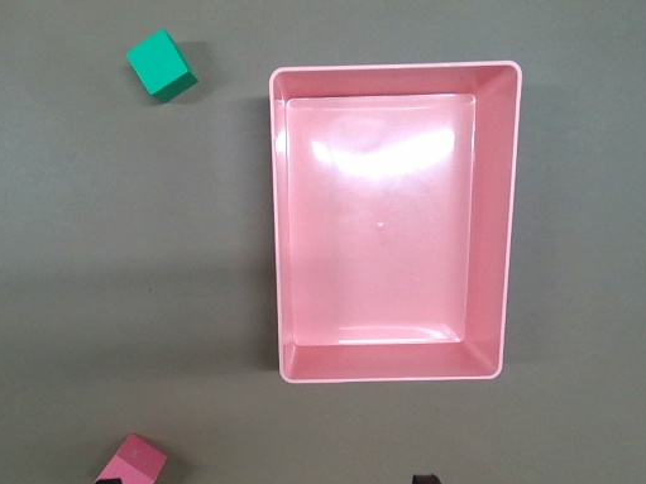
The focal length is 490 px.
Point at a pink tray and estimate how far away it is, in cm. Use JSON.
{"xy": [395, 154], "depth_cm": 57.2}
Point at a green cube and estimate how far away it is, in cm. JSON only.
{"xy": [156, 60], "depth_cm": 50.8}
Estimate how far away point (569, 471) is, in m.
0.67
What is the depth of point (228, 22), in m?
0.54
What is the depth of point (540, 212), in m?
0.58
